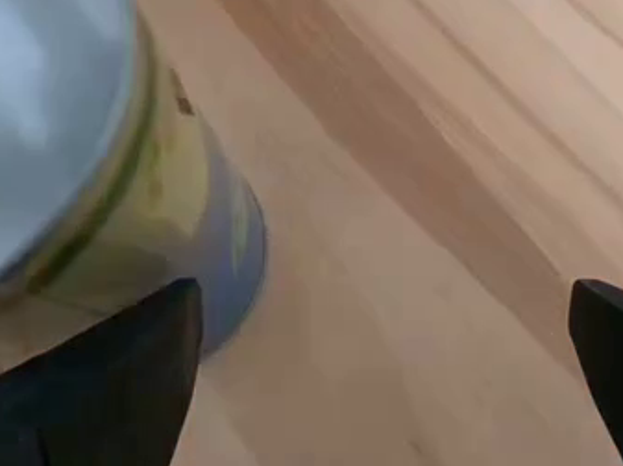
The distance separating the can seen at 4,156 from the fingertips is 67mm.
